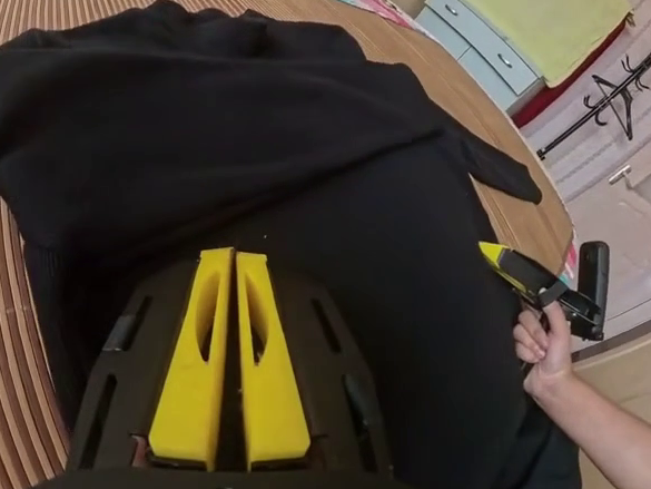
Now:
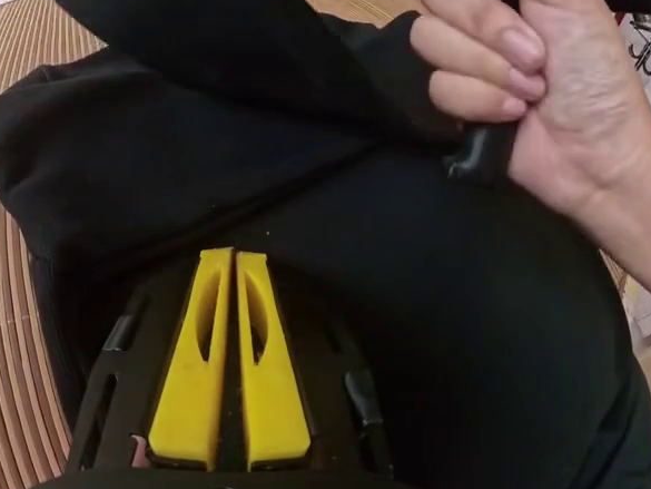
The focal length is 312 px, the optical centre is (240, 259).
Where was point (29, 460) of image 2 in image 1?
[20, 468]
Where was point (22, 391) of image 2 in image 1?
[10, 394]
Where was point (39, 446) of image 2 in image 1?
[31, 453]
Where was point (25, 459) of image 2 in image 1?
[15, 467]
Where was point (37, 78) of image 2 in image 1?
[27, 42]
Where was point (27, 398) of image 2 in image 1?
[16, 401]
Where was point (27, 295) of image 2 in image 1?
[11, 287]
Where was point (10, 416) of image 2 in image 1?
out of view
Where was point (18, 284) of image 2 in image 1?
[0, 274]
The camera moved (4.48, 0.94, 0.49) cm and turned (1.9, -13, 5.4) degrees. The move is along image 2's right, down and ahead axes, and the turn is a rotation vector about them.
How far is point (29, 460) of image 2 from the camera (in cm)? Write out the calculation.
Same point in image 1: (20, 468)
Lens distortion: too large to triangulate
Estimated depth ~ 13.1 cm
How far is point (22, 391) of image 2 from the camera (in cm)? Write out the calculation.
Same point in image 1: (10, 394)
Lens distortion: too large to triangulate
Estimated depth ~ 14.8 cm
